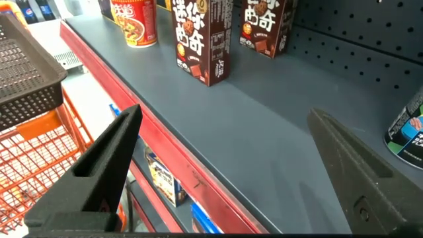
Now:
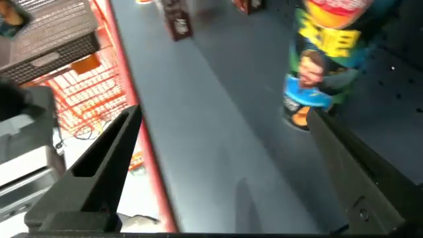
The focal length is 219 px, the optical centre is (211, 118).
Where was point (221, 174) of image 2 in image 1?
hidden
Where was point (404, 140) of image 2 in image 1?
out of view
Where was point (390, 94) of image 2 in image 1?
out of view
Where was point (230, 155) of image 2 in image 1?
hidden
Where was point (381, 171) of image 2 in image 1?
on the gripper
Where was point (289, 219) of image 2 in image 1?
out of view
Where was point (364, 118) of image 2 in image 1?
out of view
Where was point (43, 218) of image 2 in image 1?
on the gripper
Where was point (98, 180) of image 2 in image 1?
on the gripper
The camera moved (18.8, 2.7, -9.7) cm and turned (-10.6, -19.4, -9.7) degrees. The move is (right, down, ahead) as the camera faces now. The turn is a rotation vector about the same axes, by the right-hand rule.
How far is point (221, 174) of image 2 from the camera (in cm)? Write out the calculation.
Same point in image 1: hidden, so can't triangulate
Depth: about 26.4 cm
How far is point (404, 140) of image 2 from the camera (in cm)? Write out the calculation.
Same point in image 1: out of view, so can't triangulate
Depth: about 25.4 cm
